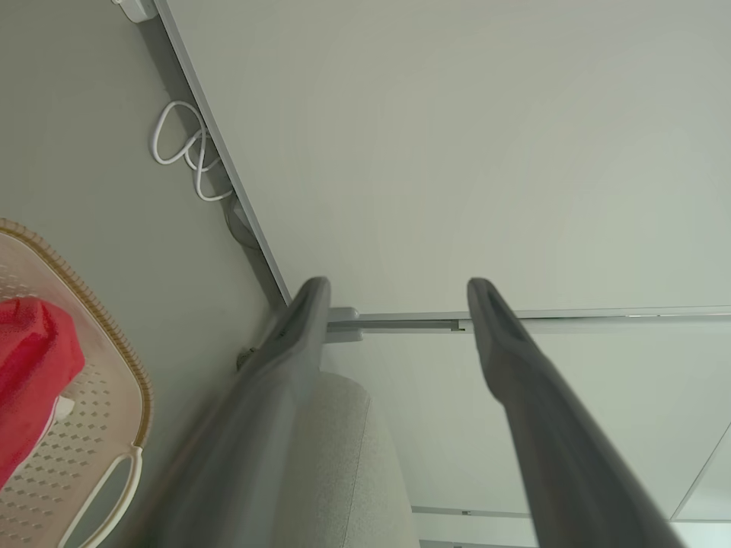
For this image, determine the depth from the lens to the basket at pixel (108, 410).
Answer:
45 cm, roughly.
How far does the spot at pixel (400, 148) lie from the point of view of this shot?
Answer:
Somewhere near 66 cm.
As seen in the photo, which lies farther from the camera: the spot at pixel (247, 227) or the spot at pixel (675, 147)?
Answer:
My answer is the spot at pixel (247, 227).
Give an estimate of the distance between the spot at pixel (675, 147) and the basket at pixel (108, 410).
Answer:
Approximately 90 cm.
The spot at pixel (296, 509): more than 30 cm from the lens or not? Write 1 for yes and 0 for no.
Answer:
1
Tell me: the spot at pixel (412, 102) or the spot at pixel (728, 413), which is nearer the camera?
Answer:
The spot at pixel (412, 102), it seems.
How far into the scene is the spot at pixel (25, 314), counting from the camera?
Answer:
Depth: 35 cm.
